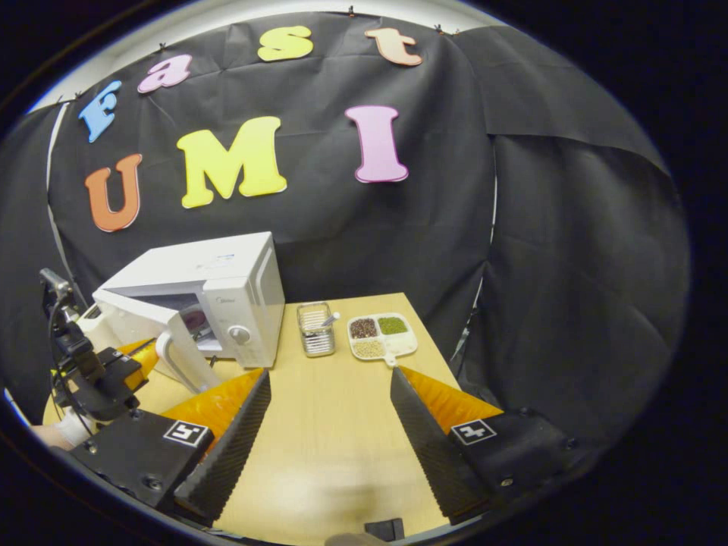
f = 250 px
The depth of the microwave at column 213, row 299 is 0.360 meters.
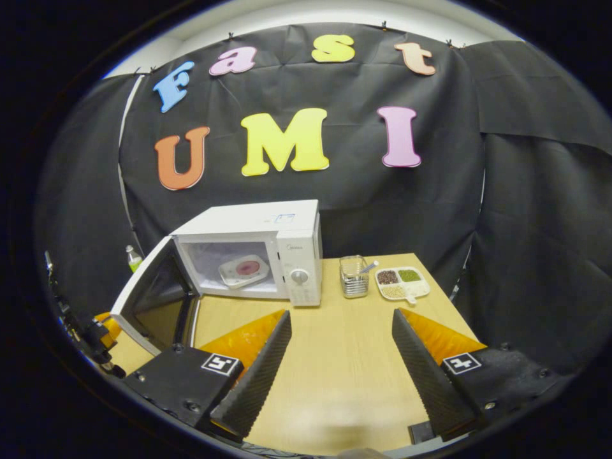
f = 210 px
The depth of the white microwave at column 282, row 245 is 0.452 meters.
